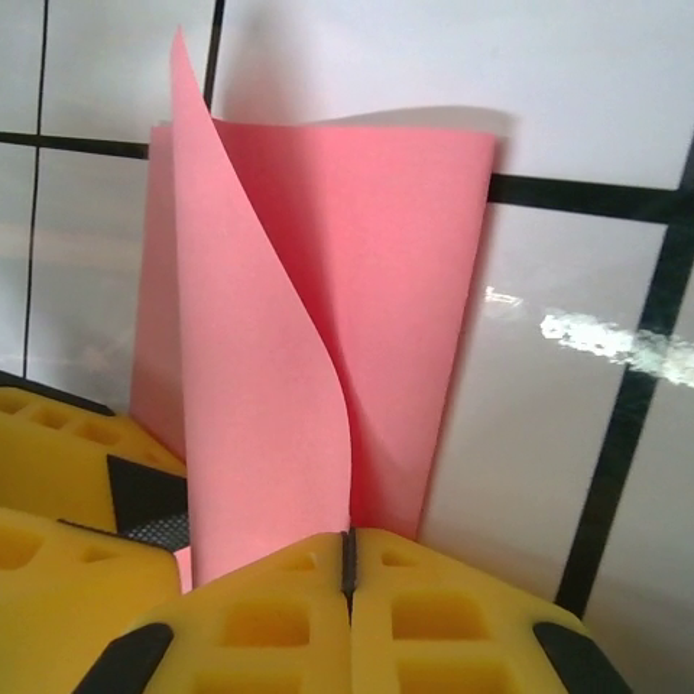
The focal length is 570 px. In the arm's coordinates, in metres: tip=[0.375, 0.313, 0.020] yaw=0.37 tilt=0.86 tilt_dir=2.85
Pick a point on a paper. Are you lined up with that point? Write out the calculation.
Paper: at (327, 249)
Going straight down, the gripper lands at: (378, 553)
Gap right in the image ≈ -0.005 m
Gap up in the image ≈ 0.052 m
Image right, in the arm's axes = (cos(yaw), sin(yaw)) = (cos(0.37), sin(0.37)) = (0.932, 0.362)
Image up, in the arm's axes = (-sin(yaw), cos(yaw)) = (-0.362, 0.932)
Move = gap right × image right + gap up × image up = -0.005 × (0.932, 0.362) + 0.052 × (-0.362, 0.932) = (-0.023, 0.047) m
Target = tip + move = (0.375, 0.313) + (-0.023, 0.047) = (0.352, 0.360) m
Length of the move = √((-0.023)² + 0.047²) = 0.052 m
Lined up (within 0.02 m)? 0.052 ≥ 0.02, so no
